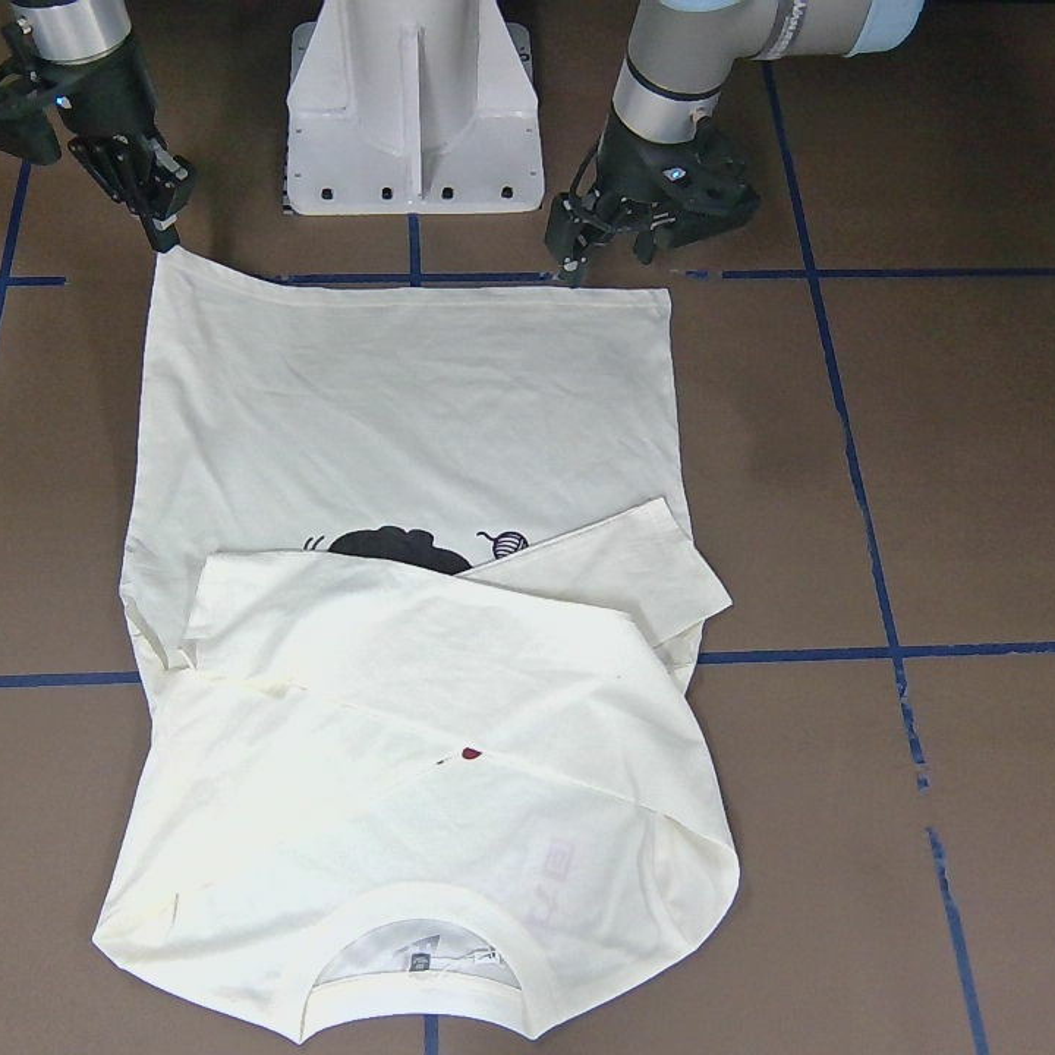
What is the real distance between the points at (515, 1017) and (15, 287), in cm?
79.0
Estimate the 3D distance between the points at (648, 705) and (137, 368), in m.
0.55
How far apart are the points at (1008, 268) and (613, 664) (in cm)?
61.5
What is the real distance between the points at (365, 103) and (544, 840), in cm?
73.5
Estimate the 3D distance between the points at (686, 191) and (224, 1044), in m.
0.70
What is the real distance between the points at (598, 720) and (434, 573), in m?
0.18
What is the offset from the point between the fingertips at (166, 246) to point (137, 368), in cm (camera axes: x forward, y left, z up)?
4.1, 4.0, -10.0
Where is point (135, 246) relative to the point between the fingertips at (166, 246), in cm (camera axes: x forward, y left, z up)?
10.9, 6.5, 3.1
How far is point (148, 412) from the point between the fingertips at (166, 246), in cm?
14.7
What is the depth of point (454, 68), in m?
0.97
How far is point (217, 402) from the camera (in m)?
0.91
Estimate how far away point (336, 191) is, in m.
1.02
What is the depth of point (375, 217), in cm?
102.3
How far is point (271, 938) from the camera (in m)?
0.74
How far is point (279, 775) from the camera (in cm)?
78.5
